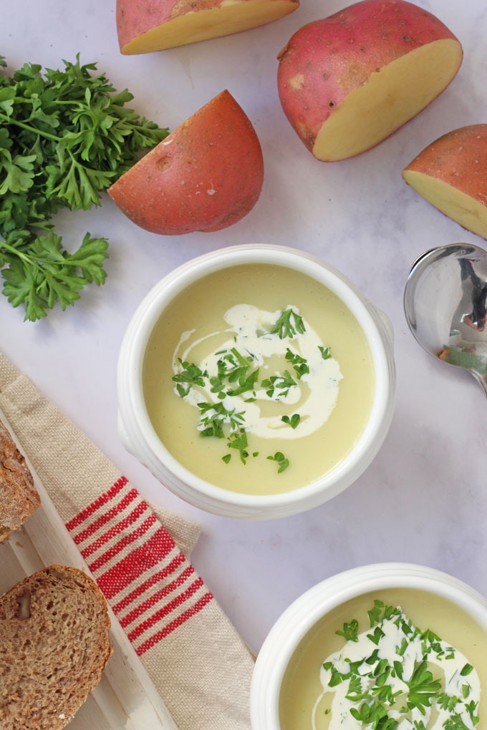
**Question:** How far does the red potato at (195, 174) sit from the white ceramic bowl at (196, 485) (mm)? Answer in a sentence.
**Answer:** That's roughly 158 mm.

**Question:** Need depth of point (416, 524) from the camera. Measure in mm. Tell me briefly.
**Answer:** 628 mm or so.

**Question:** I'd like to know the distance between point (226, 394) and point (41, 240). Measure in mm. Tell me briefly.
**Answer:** roughly 137 mm

